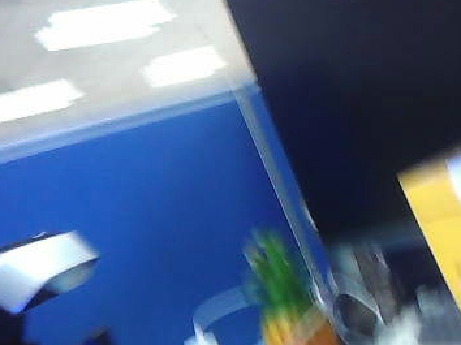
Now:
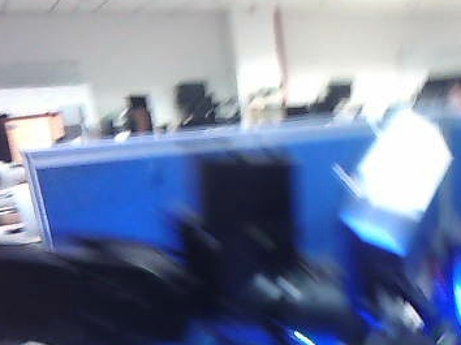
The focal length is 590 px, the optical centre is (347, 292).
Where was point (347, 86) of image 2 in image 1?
hidden
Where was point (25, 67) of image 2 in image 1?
out of view
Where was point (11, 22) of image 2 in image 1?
out of view
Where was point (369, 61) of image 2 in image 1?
hidden
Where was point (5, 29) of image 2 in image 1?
out of view
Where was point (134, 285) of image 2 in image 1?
moved
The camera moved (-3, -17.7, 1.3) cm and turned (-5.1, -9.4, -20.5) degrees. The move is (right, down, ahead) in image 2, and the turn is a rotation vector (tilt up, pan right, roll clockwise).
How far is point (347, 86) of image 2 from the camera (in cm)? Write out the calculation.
Same point in image 1: hidden, so can't triangulate
Depth by eye ≈ 468.2 cm
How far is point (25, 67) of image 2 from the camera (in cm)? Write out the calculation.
Same point in image 1: out of view, so can't triangulate
Depth by eye ≈ 423.3 cm
